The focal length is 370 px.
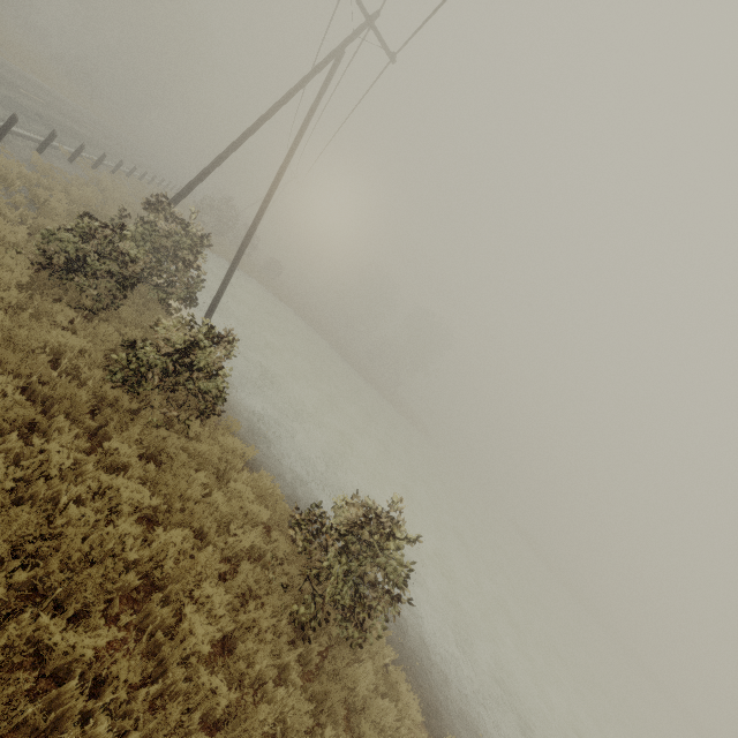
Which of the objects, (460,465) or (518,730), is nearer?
(518,730)

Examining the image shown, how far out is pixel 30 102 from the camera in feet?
58.4

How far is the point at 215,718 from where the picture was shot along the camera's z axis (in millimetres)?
4297

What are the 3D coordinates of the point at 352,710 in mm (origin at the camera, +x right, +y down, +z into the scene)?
(-274, 5599, 6043)

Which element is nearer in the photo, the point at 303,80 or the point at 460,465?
the point at 303,80

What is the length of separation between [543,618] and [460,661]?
20328 mm

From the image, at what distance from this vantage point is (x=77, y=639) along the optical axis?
3.53 metres

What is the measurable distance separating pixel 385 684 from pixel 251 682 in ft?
11.6

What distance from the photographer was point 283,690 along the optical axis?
5.15m

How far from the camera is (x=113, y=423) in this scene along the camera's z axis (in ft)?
19.6

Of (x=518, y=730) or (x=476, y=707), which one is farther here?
(x=518, y=730)

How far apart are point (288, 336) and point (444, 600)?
21247 mm

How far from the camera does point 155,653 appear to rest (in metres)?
4.44

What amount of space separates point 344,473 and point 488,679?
7.97 m

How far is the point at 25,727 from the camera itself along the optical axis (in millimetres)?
3121

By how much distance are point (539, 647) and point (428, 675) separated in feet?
49.2

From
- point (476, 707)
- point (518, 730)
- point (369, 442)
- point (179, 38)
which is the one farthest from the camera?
point (179, 38)

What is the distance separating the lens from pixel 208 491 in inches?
264

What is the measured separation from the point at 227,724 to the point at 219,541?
237 centimetres

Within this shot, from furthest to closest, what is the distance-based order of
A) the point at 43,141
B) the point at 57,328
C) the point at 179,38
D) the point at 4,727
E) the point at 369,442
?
the point at 179,38 → the point at 369,442 → the point at 43,141 → the point at 57,328 → the point at 4,727

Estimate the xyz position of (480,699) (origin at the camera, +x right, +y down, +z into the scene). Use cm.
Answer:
(297, 882, 985)
